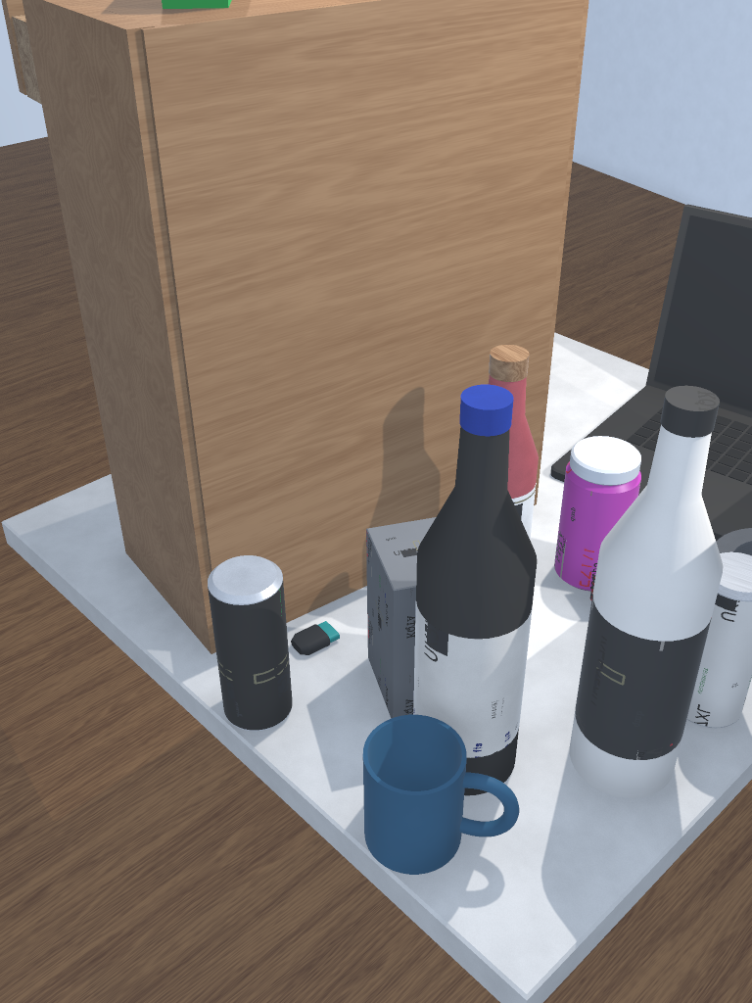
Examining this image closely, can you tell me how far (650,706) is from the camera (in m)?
0.659

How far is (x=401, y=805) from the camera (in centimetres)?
62.4

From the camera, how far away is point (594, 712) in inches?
27.03

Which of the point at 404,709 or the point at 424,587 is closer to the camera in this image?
the point at 424,587

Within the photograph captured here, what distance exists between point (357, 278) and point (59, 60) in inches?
9.62

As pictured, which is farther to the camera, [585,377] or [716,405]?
[585,377]

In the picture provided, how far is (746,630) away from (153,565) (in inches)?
19.37

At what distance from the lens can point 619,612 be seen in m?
0.629

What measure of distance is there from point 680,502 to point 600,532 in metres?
0.262

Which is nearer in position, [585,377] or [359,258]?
[359,258]

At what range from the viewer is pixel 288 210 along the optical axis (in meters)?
0.675

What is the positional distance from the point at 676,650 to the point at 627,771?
0.114 m

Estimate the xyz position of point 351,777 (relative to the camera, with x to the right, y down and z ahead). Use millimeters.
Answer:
(-18, 200, 729)

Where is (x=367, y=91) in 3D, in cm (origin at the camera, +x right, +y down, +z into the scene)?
(-0.6, -27.2, 66.8)

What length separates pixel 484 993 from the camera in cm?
143.8

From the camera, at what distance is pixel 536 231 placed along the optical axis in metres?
0.823

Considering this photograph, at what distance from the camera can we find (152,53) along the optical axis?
57.3 centimetres

